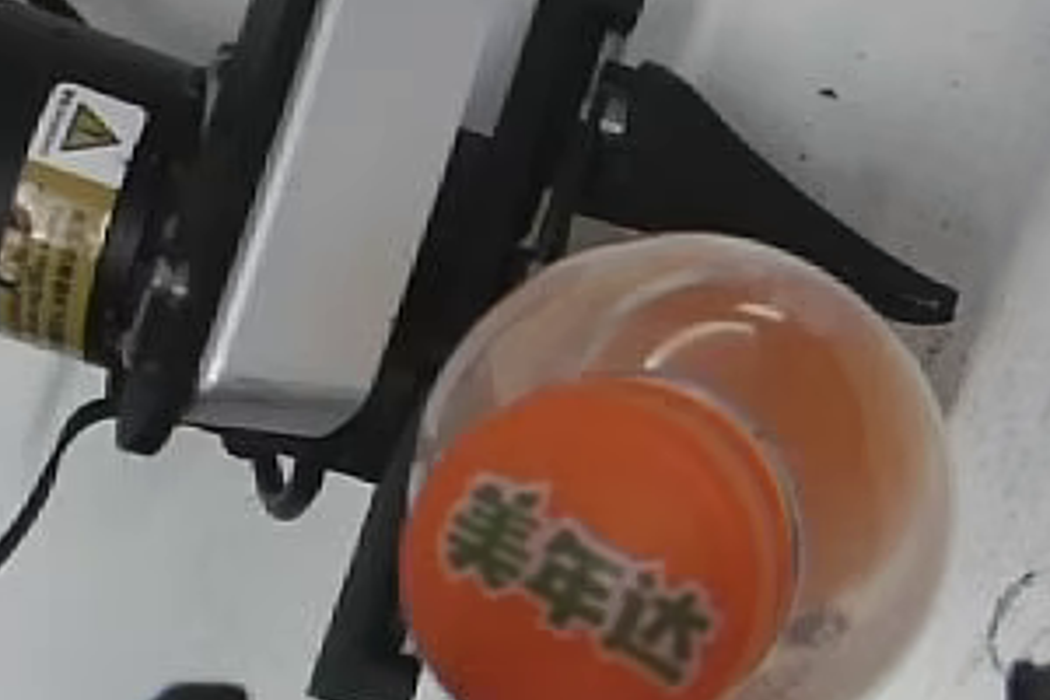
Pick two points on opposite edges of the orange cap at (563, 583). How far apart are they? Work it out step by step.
True size ~ 3.2 cm
Opposite edges: (425, 653), (776, 477)
Size in the image = sqrt((776 - 425)**2 + (653 - 477)**2) = 393 px
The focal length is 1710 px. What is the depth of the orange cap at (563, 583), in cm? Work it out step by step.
Depth = focal length * true size / size in the image = 1710 * 3.2 / 393 = 13.9 cm
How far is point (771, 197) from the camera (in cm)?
30.8
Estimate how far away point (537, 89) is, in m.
0.302
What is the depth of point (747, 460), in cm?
13.9
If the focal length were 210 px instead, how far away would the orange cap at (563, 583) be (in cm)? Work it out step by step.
Depth = focal length * true size / size in the image = 210 * 3.2 / 393 = 1.7 cm
